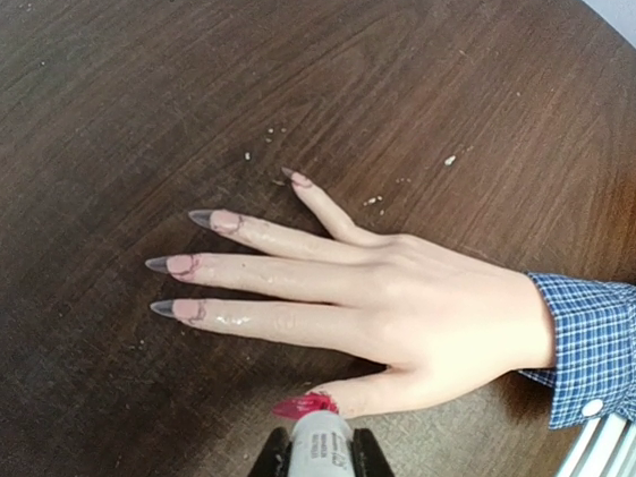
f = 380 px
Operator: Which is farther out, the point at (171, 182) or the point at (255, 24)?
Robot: the point at (255, 24)
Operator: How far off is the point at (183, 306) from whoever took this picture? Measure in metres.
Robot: 0.145m
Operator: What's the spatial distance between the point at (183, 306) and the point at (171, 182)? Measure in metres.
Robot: 0.088m
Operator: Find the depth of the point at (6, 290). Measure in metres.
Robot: 0.173m
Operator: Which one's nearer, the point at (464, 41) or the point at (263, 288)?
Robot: the point at (263, 288)
